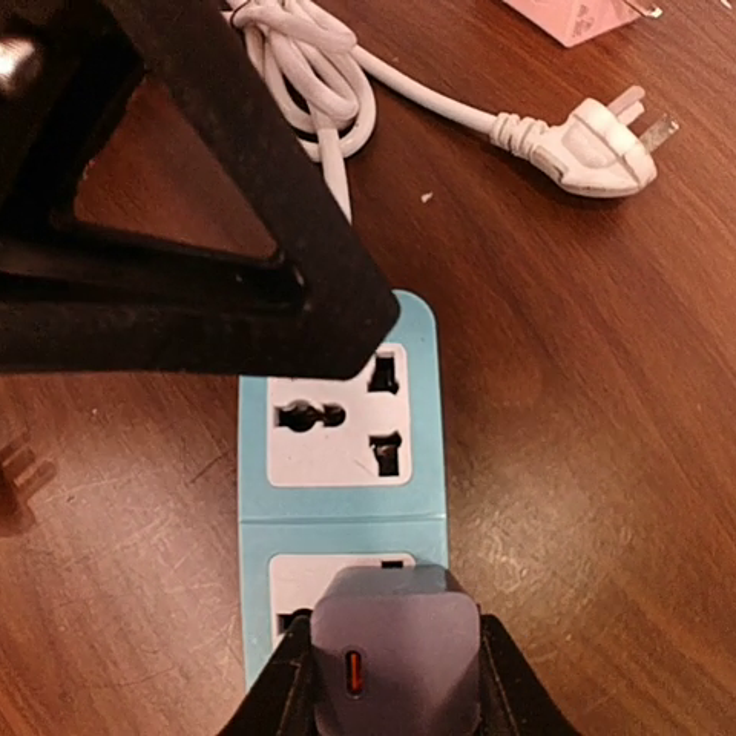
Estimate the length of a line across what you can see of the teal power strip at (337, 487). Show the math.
Real size ≈ 4.8 cm
Edge pixels: (239, 493), (443, 482)
Size in pixels = √((443 - 239)² + (493 - 482)²) = 204 px
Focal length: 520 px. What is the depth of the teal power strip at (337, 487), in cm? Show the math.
Depth = focal length × real size / size in pixels = 520 × 4.8 / 204 = 12.2 cm
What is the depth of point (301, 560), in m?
0.111
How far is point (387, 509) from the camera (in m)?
0.114
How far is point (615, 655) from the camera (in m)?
0.129
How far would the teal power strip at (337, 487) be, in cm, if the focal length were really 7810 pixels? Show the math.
Depth = focal length × real size / size in pixels = 7810 × 4.8 / 204 = 183.8 cm
